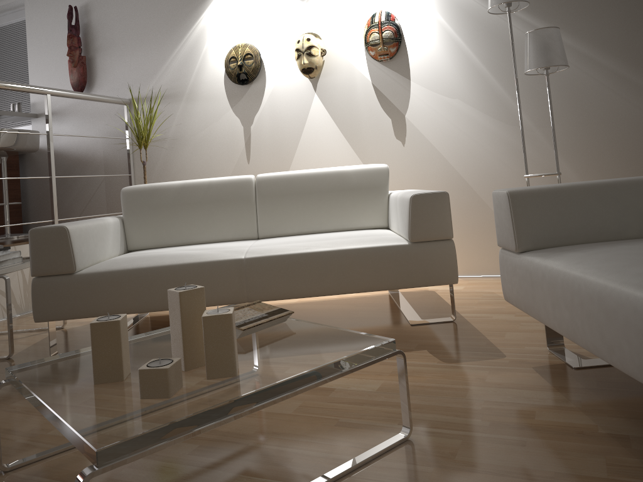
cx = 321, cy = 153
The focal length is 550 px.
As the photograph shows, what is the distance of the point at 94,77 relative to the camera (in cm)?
471

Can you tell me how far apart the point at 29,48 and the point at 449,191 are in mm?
4025

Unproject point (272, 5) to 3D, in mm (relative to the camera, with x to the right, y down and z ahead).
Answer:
(-354, -1071, 4000)

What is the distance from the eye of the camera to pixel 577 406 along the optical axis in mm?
1467

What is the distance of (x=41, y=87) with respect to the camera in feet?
12.4

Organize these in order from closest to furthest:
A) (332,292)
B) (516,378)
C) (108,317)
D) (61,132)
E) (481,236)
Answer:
1. (108,317)
2. (516,378)
3. (332,292)
4. (481,236)
5. (61,132)

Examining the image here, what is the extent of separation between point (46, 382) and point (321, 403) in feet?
2.50

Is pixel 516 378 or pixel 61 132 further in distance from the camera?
pixel 61 132

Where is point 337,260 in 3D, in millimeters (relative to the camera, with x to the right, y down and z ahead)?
(66, 444, 2280)

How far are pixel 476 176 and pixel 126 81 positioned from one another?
2927mm

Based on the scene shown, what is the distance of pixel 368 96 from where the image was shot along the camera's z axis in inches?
145

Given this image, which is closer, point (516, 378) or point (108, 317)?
point (108, 317)

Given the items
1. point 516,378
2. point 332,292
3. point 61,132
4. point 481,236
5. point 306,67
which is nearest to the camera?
point 516,378

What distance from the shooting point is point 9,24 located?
5.38 metres

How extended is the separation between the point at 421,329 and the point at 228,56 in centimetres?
256

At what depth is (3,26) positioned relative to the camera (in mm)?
5429

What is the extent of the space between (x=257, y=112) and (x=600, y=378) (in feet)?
9.51

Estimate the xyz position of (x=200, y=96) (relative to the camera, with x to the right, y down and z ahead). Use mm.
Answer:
(-935, -434, 4252)

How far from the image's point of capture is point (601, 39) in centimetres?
311

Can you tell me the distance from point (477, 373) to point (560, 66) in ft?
5.40

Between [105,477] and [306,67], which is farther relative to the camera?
[306,67]

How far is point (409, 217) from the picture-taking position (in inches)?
90.7

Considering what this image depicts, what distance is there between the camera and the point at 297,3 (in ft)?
12.9
